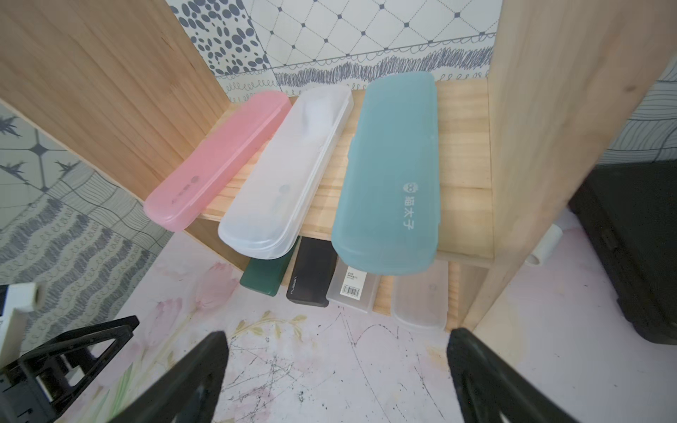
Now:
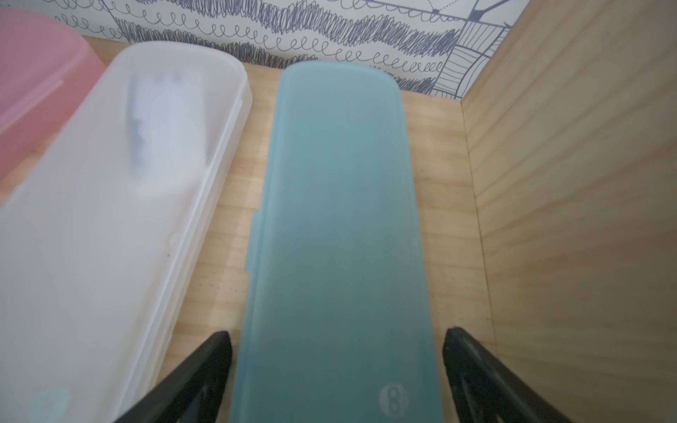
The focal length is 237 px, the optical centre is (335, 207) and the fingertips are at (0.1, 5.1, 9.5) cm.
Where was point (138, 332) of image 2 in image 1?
[306, 178]
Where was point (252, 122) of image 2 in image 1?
[353, 113]
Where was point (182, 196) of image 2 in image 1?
[322, 139]
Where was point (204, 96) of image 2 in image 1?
[332, 102]
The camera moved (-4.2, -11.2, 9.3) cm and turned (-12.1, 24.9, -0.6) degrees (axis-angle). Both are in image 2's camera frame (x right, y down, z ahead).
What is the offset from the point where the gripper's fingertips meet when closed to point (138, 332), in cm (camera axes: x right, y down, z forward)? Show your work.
Match in image 1: (306, 178)
Lens distortion: small
Corrected for the turn = (306, 178) rotated by (12.1, -24.9, 0.6) degrees = (182, 113)
Disparity in y = 113 - 332 = -219 px
Pixels from centre = 113 - 207 = -94 px
Depth = (focal length · move down - pixels from centre · move ahead) / disparity = (237 · (-11.2) - (-94) · 9.3) / (-219) = (-2654.4 - (-874.2)) / (-219) = -1780.2 / (-219) = 8.1 cm
Right of the camera ≈ -6.8 cm
Down from the camera ≈ 4.0 cm
Offset = (right, down, depth) - fingertips = (-6.8, 4.0, 8.1) - (0.1, 5.1, 9.5) = (-6.9, -1.1, -1.4) cm
Between the fingers? no
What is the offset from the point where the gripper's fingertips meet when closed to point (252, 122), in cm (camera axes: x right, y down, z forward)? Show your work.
Match in image 1: (353, 113)
Lens distortion: small, but non-square pixels can throw off triangulation
Estimated depth ≈ 14.5 cm
Right of the camera ≈ -5.0 cm
Down from the camera ≈ -4.8 cm
Offset = (right, down, depth) - fingertips = (-5.0, -4.8, 14.5) - (0.1, 5.1, 9.5) = (-5.1, -9.9, 5.0) cm
Between the fingers? no
